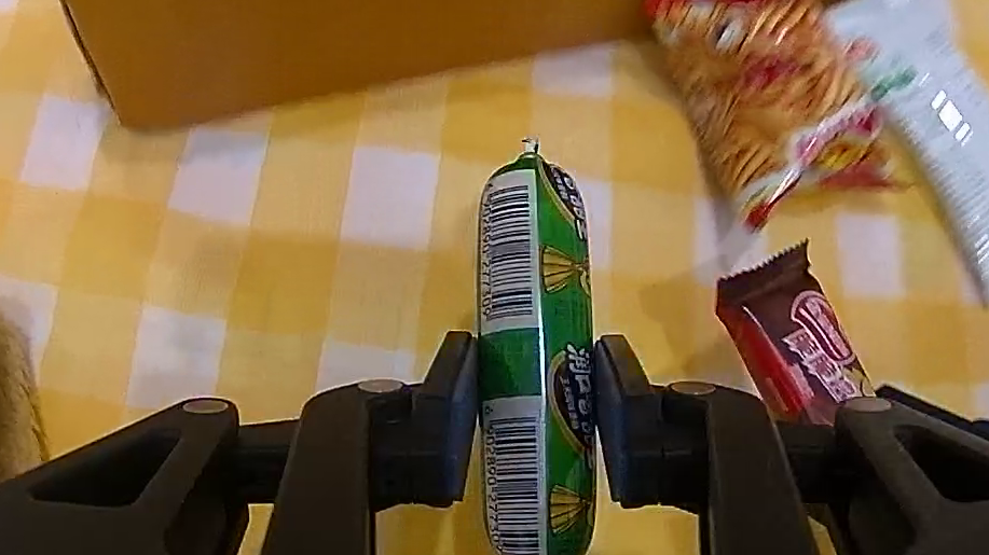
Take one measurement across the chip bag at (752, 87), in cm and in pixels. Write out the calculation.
Actual span: about 5.7 cm
Opposite edges: (688, 114), (840, 52)
Span in the image = sqrt((840 - 688)^2 + (114 - 52)^2) = 164 px
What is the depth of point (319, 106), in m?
0.26
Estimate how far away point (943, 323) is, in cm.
26.5
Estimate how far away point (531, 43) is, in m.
0.27
